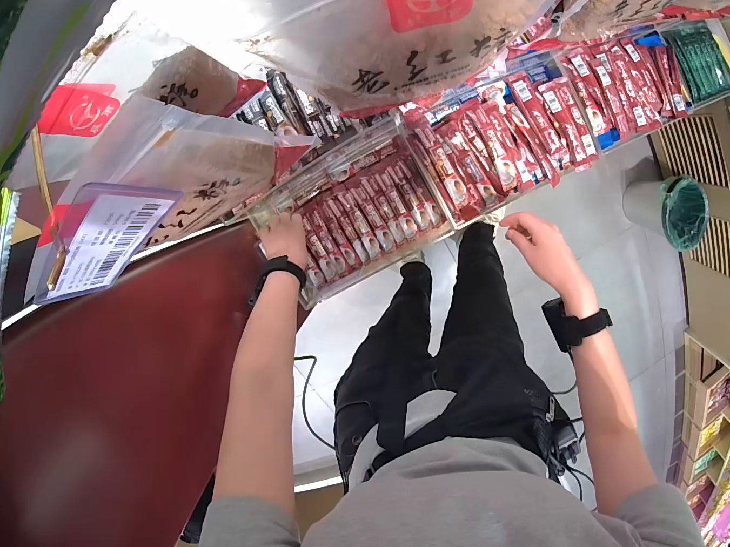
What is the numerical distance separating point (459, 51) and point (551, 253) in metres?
0.261

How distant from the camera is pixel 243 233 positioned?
0.617 meters

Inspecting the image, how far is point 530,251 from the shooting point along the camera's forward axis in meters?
0.352

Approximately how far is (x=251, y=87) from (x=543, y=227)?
0.345 metres

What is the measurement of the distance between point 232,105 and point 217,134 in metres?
0.143

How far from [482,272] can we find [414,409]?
0.432 meters

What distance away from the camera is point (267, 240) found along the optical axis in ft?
1.619

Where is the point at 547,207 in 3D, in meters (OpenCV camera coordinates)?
(0.629, -0.232, 1.014)

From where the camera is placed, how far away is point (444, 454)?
11.13 inches

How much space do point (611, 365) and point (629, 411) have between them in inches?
2.31

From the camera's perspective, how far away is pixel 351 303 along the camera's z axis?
1.230 m

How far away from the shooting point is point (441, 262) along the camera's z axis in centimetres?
110.3

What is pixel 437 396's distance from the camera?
382 millimetres

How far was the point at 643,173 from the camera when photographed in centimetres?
93.3

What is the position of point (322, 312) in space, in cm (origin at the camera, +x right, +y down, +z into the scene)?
(-16.7, 15.2, 129.6)

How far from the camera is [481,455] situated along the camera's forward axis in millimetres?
275

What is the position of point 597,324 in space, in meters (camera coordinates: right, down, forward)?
(0.256, 0.057, 0.300)
